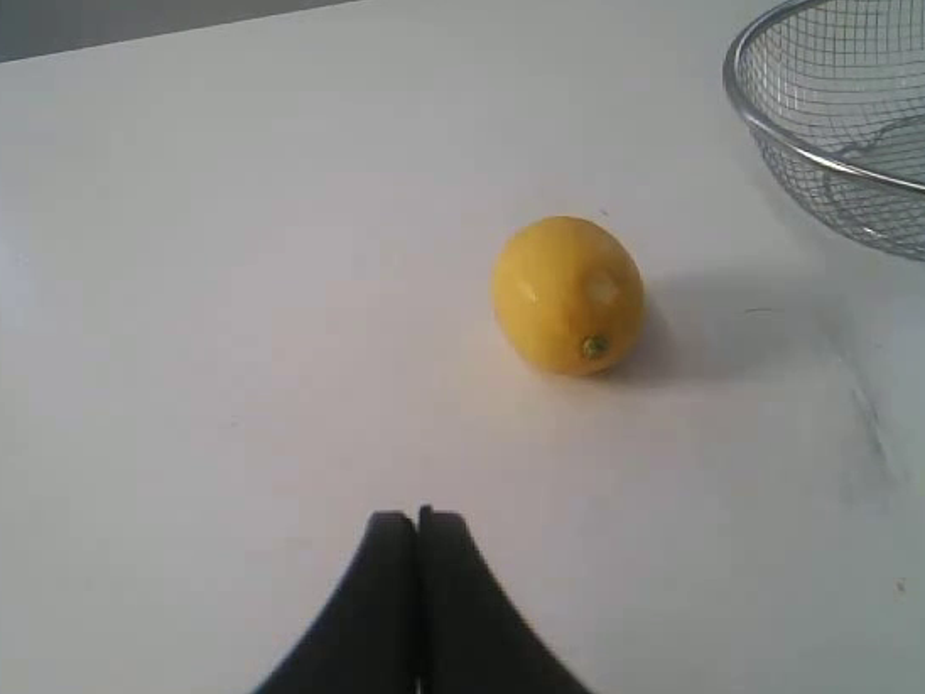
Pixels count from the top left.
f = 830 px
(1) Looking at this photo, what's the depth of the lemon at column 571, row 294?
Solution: approx. 282 mm
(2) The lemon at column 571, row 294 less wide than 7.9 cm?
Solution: yes
